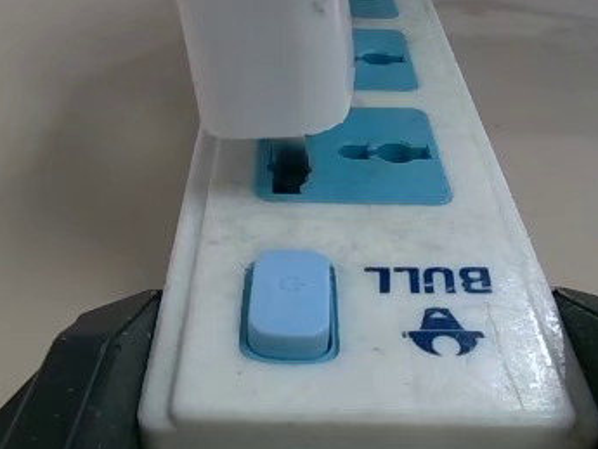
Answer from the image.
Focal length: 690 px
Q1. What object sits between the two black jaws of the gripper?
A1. A white power strip with blue sockets sits between the jaws.

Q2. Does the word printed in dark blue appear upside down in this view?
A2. Yes, it's upside down.

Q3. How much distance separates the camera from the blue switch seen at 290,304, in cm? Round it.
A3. approx. 9 cm

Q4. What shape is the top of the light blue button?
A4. It is a rectangle with rounded corners.

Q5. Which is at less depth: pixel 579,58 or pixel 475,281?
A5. pixel 475,281

